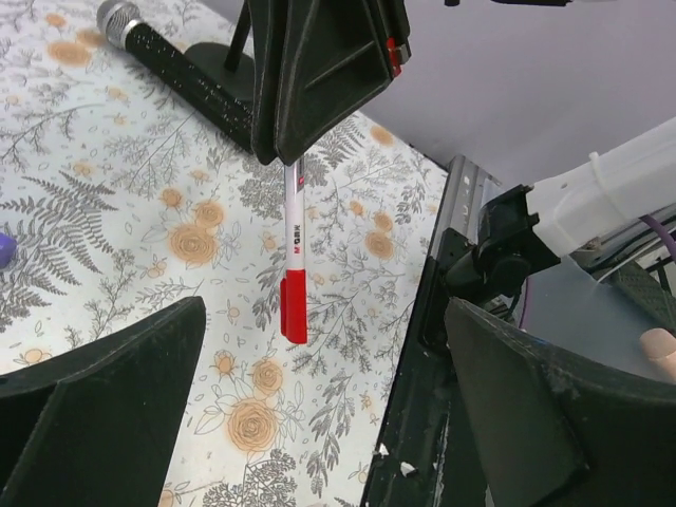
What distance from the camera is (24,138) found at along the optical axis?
1.208 feet

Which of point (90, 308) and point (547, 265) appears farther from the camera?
point (547, 265)

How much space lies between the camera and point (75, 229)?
1.134 feet

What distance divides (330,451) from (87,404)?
30.1 cm

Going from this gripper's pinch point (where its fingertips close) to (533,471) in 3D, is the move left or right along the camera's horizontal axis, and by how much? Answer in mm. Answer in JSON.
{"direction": "right", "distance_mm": 45}

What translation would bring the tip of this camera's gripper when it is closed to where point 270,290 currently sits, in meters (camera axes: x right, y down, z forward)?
(-0.055, 0.014, 0.252)

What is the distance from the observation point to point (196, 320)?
0.462 feet

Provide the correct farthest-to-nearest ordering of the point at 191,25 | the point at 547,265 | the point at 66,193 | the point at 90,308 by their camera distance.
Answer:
1. the point at 191,25
2. the point at 547,265
3. the point at 66,193
4. the point at 90,308

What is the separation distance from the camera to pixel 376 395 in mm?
391

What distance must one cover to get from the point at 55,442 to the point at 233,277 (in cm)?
32.5

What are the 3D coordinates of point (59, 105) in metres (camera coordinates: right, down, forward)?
(-0.267, -0.150, 0.404)

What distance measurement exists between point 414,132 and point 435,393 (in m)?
0.431

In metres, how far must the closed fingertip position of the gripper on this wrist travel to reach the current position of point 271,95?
0.117

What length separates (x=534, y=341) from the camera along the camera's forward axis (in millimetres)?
101

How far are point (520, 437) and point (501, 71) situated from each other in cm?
61.2

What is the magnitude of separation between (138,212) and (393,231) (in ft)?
0.973

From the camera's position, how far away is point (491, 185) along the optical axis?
0.701m

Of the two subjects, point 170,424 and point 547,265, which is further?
point 547,265

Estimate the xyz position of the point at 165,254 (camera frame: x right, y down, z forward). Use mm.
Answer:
(-148, -3, 371)

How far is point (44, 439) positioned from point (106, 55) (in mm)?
521

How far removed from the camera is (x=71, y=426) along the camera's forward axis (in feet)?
0.240

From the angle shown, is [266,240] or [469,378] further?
[266,240]

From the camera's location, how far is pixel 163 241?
1.235 feet

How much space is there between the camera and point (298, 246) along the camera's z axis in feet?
0.718

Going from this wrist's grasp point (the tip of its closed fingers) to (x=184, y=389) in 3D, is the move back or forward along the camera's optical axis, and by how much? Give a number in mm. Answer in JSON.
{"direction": "back", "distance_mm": 20}

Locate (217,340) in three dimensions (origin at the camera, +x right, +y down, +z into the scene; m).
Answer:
(-0.095, 0.070, 0.350)

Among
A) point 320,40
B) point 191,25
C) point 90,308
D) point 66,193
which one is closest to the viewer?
point 320,40
